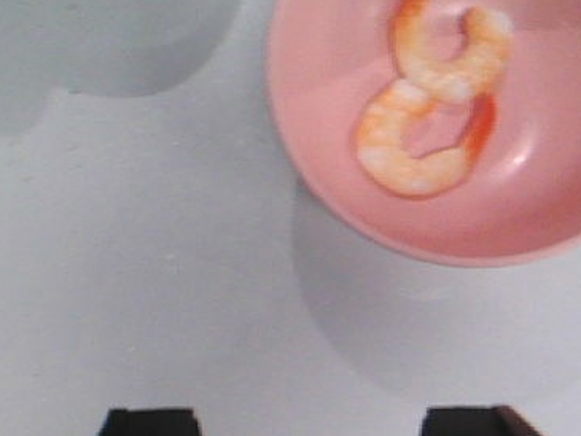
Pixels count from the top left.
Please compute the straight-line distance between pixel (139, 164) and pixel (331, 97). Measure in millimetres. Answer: Pixel (139, 164) and pixel (331, 97) are 80 millimetres apart.
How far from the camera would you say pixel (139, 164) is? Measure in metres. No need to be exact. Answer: Seen from the camera, pixel (139, 164) lies at a depth of 0.31 metres.
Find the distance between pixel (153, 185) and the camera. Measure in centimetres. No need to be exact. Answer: Seen from the camera, pixel (153, 185) lies at a depth of 31 centimetres.
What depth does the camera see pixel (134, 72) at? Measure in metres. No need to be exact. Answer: Pixel (134, 72) lies at roughly 0.32 metres from the camera.
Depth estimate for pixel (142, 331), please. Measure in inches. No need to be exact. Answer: The distance between the lens and pixel (142, 331) is 12 inches.
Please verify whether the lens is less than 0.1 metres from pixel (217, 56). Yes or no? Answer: no
